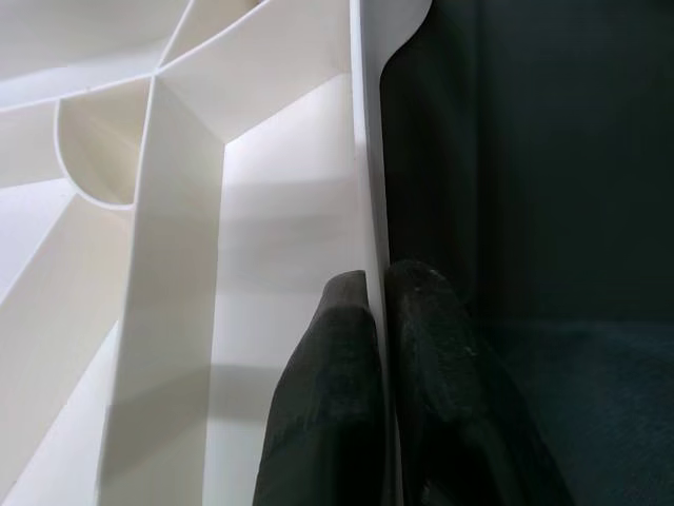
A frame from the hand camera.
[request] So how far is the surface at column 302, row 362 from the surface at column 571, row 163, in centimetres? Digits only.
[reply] 9.1
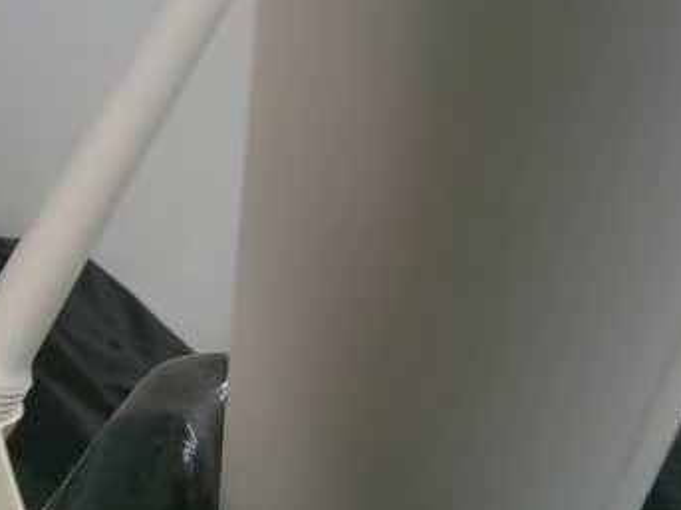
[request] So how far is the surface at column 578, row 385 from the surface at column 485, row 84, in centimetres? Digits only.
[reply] 2.4
